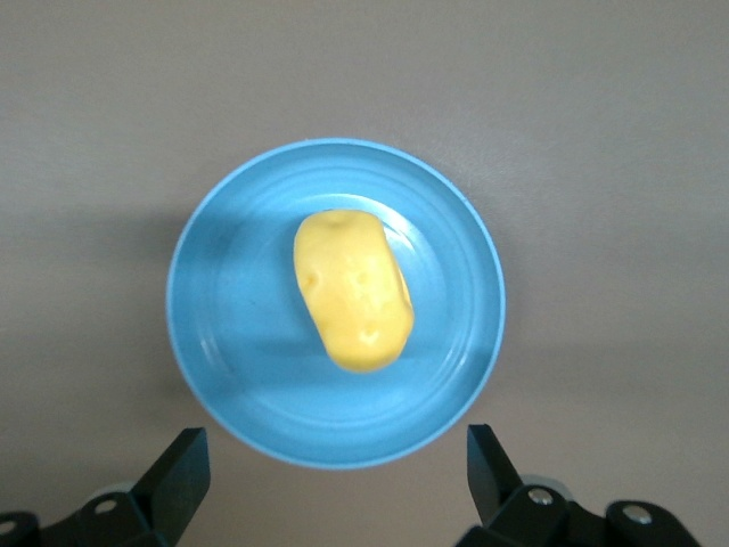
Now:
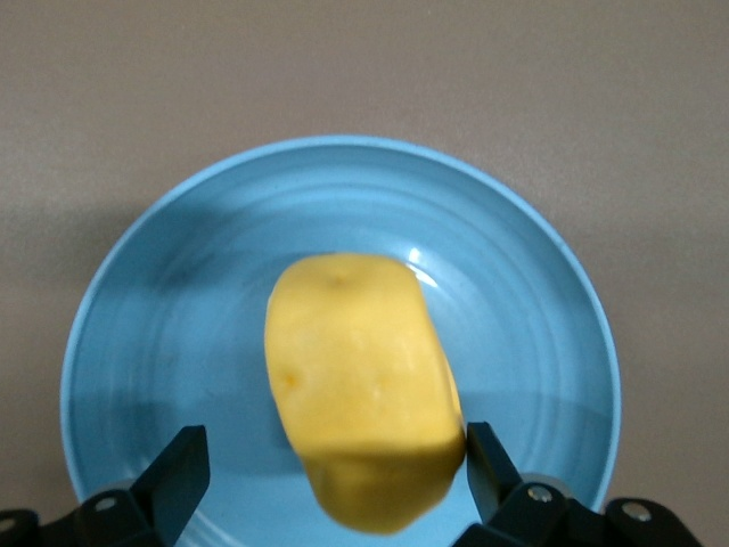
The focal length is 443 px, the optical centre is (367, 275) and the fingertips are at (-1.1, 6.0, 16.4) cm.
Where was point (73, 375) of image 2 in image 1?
[174, 305]
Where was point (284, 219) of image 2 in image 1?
[298, 191]
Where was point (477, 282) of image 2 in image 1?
[421, 228]
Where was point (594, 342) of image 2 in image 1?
[490, 265]
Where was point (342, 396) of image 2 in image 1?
[339, 286]
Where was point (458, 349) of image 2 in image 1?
[411, 271]
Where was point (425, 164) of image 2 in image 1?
[383, 154]
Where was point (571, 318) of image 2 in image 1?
[476, 250]
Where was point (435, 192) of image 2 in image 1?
[392, 171]
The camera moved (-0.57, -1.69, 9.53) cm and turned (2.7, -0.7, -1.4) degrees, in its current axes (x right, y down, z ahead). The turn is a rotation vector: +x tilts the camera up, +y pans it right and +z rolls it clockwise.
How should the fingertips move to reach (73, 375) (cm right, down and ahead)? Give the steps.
In image 1: (174, 305)
Lens distortion: small
Without the rotation = (174, 305) rotated by (-2.7, 0.7, 1.4) degrees = (179, 321)
Parallax in x = 179 - 73 = 106 px
Pixels from centre = 179 - 367 = -188 px
Depth = (focal length × move right - pixels from centre × move ahead) / parallax = (443 × (-0.57) - (-188) × 9.53) / 106 = (-252.51 - (-1791.64)) / 106 = 1539.13 / 106 = 14.5 cm
Right of the camera ≈ -9.8 cm
Down from the camera ≈ 3.3 cm
Offset = (right, down, depth) - fingertips = (-9.8, 3.3, 14.5) - (-1.1, 6.0, 16.4) = (-8.7, -2.7, -1.9) cm
If I closed now, would that point be between the fingertips? no
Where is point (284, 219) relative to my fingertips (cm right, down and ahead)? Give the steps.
In image 1: (298, 191)
Lens distortion: small
Without the rotation = (298, 191) rotated by (-2.7, 0.7, 1.4) degrees = (306, 211)
Parallax in x = 306 - 284 = 22 px
Pixels from centre = 306 - 367 = -61 px
Depth = (focal length × move right - pixels from centre × move ahead) / parallax = (443 × (-0.57) - (-61) × 9.53) / 22 = (-252.51 - (-581.33)) / 22 = 328.82 / 22 = 14.9 cm
Right of the camera = (x - centre x) × depth / focal length = (284 - 367) × 14.9 / 443 = -2.8 cm
Down from the camera = (y - centre y) × depth / focal length = (219 - 275) × 14.9 / 443 = -1.9 cm
Offset = (right, down, depth) - fingertips = (-2.8, -1.9, 14.9) - (-1.1, 6.0, 16.4) = (-1.7, -7.9, -1.5) cm
If I closed now, would that point be between the fingertips? no
